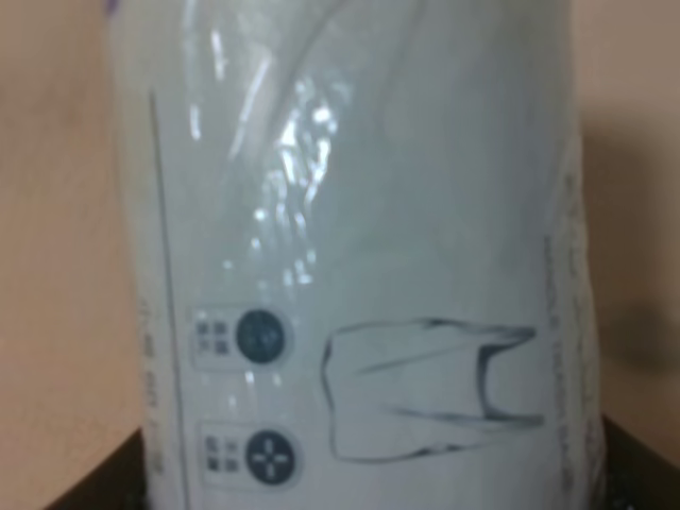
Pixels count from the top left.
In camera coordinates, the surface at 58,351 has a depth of 21 centimetres.
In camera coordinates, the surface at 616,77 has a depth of 19 centimetres.
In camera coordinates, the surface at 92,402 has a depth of 20 centimetres.
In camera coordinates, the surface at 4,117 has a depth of 21 centimetres.
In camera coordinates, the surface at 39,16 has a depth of 21 centimetres.
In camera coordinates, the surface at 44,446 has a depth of 21 centimetres.
